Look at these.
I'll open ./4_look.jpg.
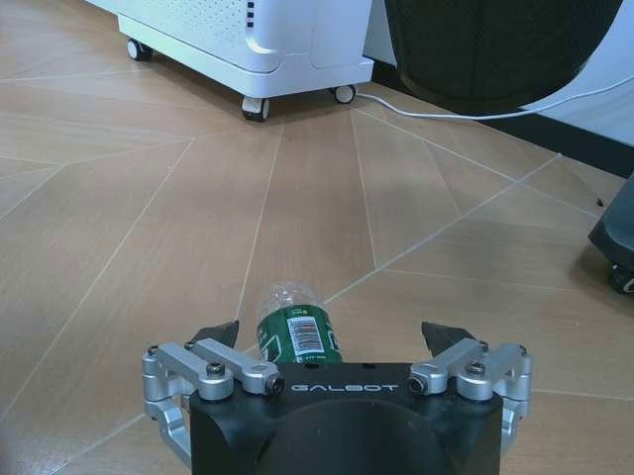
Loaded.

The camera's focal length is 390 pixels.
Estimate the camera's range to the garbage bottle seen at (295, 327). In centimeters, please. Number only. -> 28.2
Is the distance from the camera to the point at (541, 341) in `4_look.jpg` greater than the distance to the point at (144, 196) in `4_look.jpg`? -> Nope
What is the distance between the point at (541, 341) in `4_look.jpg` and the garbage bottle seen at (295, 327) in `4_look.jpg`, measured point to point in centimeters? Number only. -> 26.2
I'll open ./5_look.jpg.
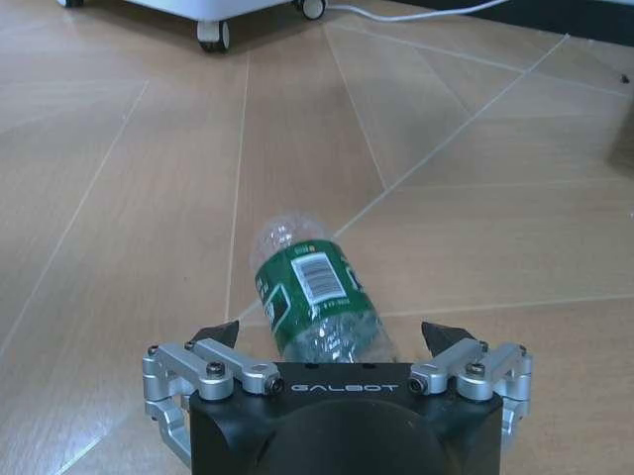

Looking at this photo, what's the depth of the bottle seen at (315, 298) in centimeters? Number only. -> 20.2
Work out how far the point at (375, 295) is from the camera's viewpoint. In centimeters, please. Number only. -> 27.9
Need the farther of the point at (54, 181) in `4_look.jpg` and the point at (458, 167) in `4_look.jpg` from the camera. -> point at (458, 167) in `4_look.jpg`
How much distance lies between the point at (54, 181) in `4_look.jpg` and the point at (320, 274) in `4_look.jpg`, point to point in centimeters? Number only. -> 36.9
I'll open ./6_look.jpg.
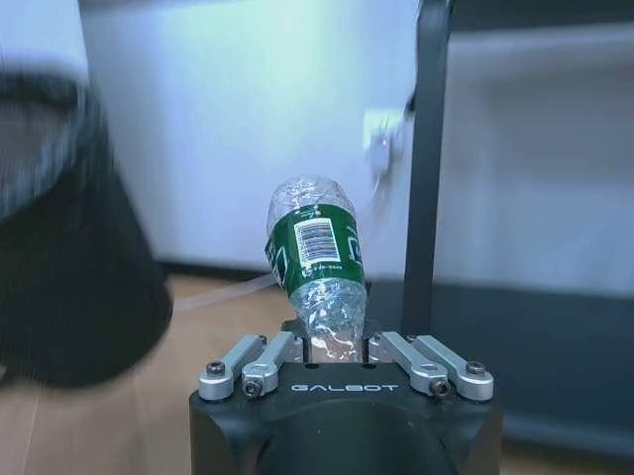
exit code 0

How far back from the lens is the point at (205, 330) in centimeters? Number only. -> 82.0
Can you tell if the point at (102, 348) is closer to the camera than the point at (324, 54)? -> Yep
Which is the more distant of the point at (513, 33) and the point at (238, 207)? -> point at (238, 207)
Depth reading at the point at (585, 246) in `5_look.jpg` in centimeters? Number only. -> 31.6
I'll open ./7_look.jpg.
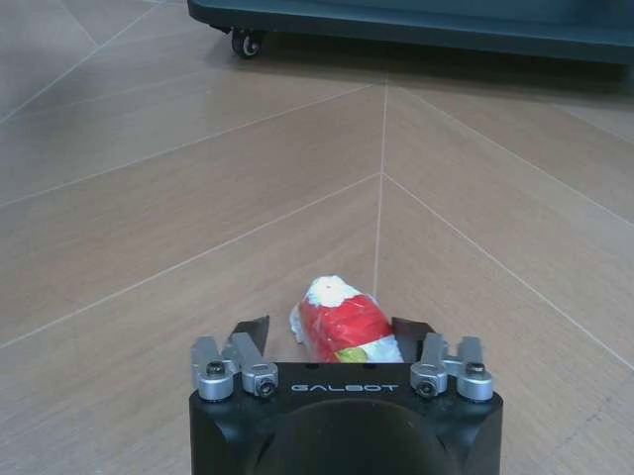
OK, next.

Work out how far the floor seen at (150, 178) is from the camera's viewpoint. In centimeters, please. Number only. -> 35.1
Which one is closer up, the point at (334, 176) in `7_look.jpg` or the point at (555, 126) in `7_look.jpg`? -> point at (334, 176) in `7_look.jpg`
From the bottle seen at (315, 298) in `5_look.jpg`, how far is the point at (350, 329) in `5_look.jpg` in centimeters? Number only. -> 2.4
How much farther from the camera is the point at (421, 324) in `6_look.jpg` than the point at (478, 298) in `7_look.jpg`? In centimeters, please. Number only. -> 28.5
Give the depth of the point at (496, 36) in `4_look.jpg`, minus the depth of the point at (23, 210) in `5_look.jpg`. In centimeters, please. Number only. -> -4.6
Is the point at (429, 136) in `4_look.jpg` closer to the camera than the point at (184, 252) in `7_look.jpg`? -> Nope
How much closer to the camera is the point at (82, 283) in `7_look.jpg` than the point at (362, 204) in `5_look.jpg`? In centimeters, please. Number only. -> 8.3
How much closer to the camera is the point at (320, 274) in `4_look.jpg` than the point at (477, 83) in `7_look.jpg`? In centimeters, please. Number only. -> 8.8
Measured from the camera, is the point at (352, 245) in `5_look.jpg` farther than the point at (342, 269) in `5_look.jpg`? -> Yep
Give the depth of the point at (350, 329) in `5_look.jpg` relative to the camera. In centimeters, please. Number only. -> 19.2
